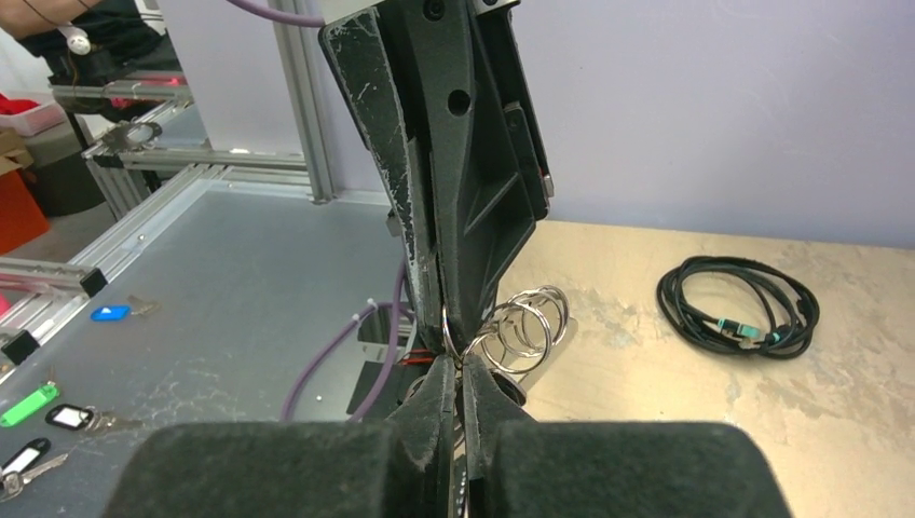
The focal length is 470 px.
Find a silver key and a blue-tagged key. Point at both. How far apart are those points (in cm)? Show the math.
Silver key: at (32, 474), depth: about 41.8 cm
Blue-tagged key: at (109, 313), depth: about 56.7 cm
Gap across the image: about 13.7 cm
Depth gap = 56.7 - 41.8 = 14.9 cm
Total distance = sqrt(gap across the image^2 + depth gap^2) = sqrt(13.7^2 + 14.9^2) = 20.2 cm
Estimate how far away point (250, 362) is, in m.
0.514
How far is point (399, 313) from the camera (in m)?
0.568
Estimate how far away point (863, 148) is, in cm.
61.6
